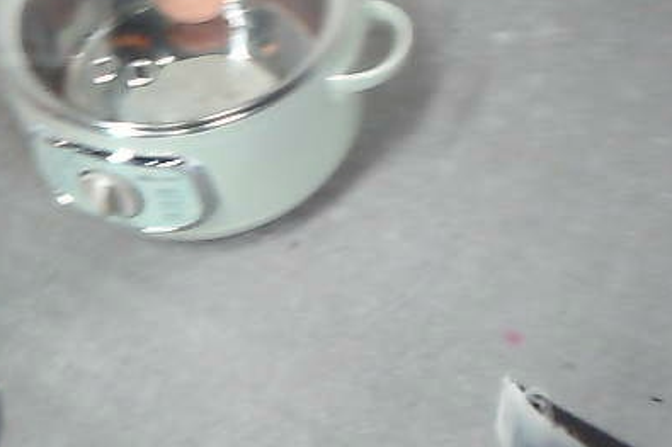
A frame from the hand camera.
What lateral offset do the fingertips have to make up to be aligned with the round knob at <111, 196>?
=> left: 9.4 cm
